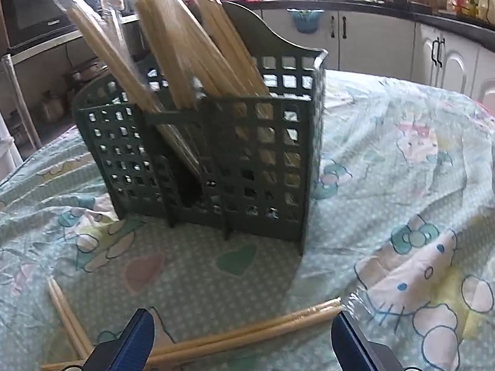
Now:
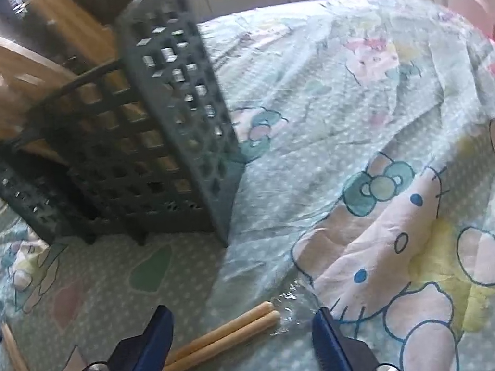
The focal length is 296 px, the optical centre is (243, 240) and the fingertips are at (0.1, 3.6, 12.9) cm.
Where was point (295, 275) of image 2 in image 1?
[356, 282]
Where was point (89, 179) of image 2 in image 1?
[215, 172]
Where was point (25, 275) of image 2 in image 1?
[91, 239]
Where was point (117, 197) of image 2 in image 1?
[231, 193]
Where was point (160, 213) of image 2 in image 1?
[259, 216]
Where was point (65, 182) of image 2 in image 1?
[179, 168]
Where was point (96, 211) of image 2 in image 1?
[198, 200]
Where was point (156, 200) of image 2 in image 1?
[263, 205]
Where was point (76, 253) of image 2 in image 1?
[155, 231]
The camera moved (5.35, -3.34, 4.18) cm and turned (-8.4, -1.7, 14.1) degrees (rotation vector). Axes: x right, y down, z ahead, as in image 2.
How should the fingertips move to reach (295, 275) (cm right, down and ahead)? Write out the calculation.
Same point in image 1: (356, 282)
Lens distortion: too large to triangulate
Estimated depth ~ 13.2 cm
Right of the camera = (x - centre x) * depth / focal length = (295 - 243) * 13.2 / 296 = 2.3 cm
Down from the camera = (y - centre y) * depth / focal length = (275 - 240) * 13.2 / 296 = 1.6 cm
From the fingertips = (right, down, depth) - fingertips = (2.3, 1.6, 13.2) - (0.1, 3.6, 12.9) = (2.2, -2.0, 0.3) cm
Would closing now pinch that exact spot? no
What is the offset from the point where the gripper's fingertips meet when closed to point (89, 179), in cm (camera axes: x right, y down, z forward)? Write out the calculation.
Same point in image 1: (215, 172)
Lens distortion: too large to triangulate
Estimated depth ~ 13.5 cm
Right of the camera ~ -7.9 cm
Down from the camera ~ -3.1 cm
From the fingertips = (right, down, depth) - fingertips = (-7.9, -3.1, 13.5) - (0.1, 3.6, 12.9) = (-8.0, -6.7, 0.6) cm
Would closing now pinch that exact spot? no
